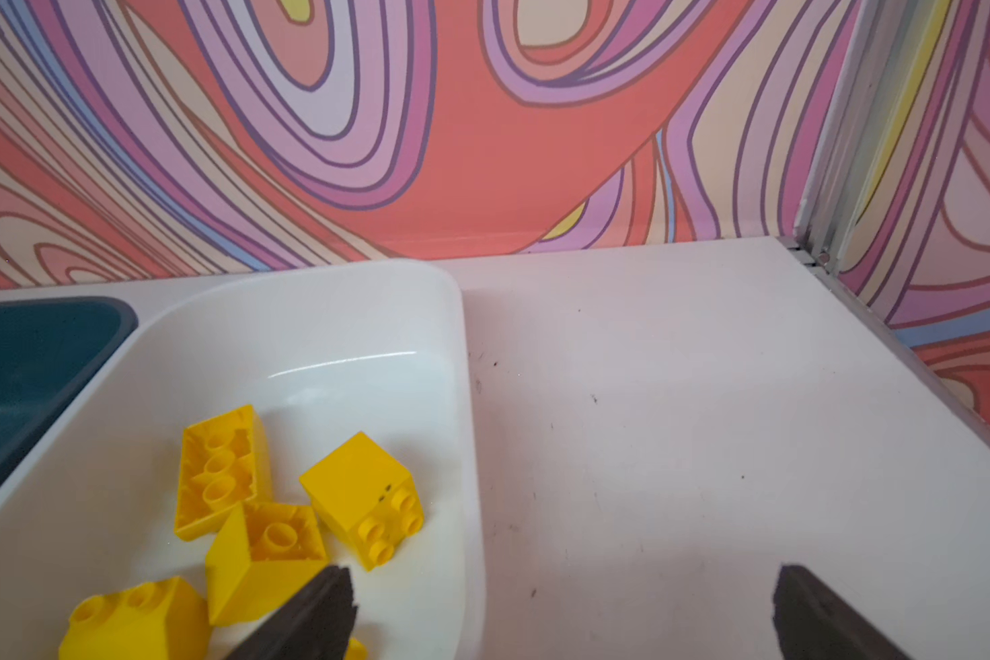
Prompt: Would moving the gripper 20 in in its pointing direction leave it still before the white container at column 337, row 346? (yes/no)
Response: No

Prompt: is the gripper right of the white container at column 337, row 346
(yes/no)
Response: Yes

Prompt: What lateral correction lines the TCP up with the yellow brick at column 265, row 557? Use inches.
Response: Left: 4.4 in

Prompt: How much lateral travel brings the tool tip in line with the yellow lego at column 360, row 487? Use inches.
Response: Left: 3.2 in

Prompt: With 2 in more along my pointing direction, would I still be short of the yellow lego at column 360, row 487? (yes/no)
Response: Yes

